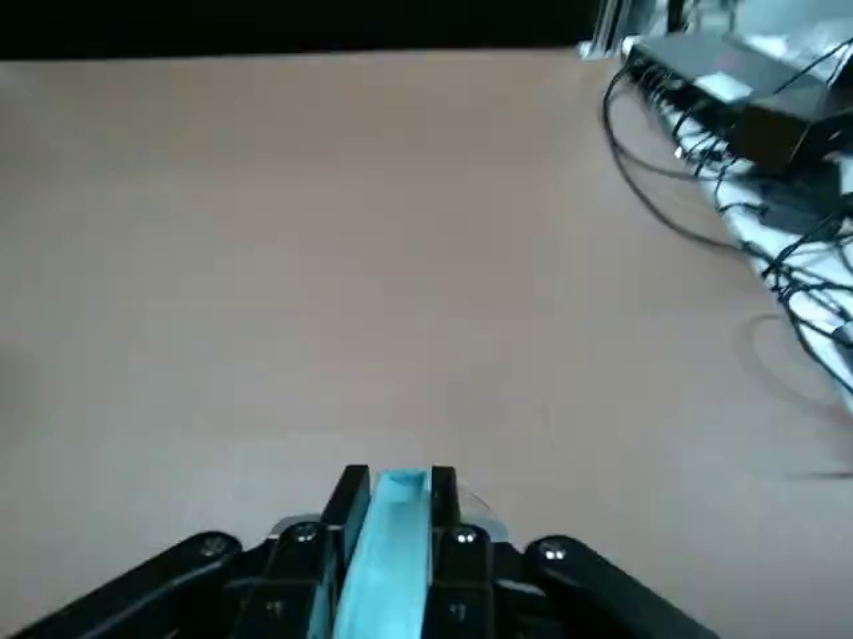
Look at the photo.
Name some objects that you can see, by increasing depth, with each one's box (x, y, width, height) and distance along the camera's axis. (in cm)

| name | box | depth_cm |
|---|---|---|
| black cable | [601, 68, 141, 186] | 76.5 |
| black cable | [601, 65, 117, 116] | 86.6 |

